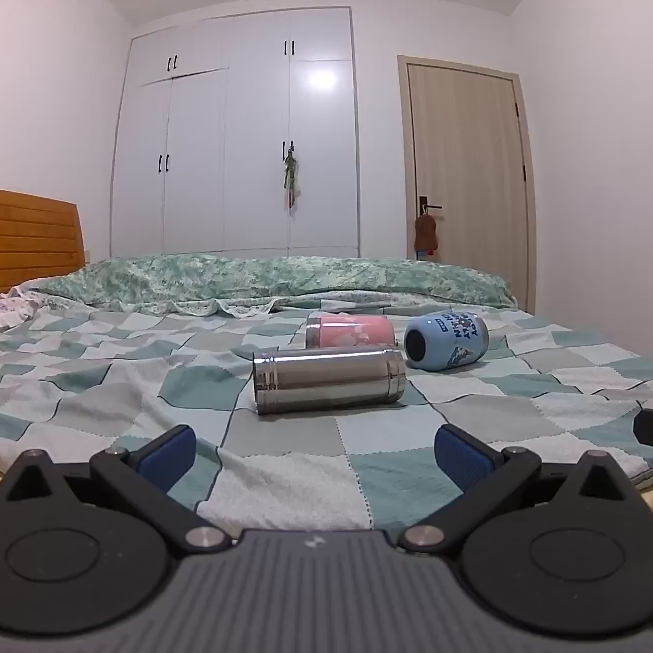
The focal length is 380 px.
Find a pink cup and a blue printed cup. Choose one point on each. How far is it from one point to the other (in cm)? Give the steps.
Pink cup: at (351, 331), depth ≈ 48.8 cm
Blue printed cup: at (447, 339), depth ≈ 49.8 cm
Offset in the image plane ≈ 13.6 cm
Depth offset = 49.8 - 48.8 = 1.0 cm
Distance = √(offset in the image plane² + depth offset²) = √(13.6² + 1.0²) = 13.6 cm
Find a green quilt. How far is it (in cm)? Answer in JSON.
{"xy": [268, 279], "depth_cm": 118.4}
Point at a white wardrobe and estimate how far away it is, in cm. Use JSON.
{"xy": [238, 150], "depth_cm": 218.6}
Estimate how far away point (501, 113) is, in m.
2.058
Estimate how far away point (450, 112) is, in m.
2.087
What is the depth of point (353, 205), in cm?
223.2
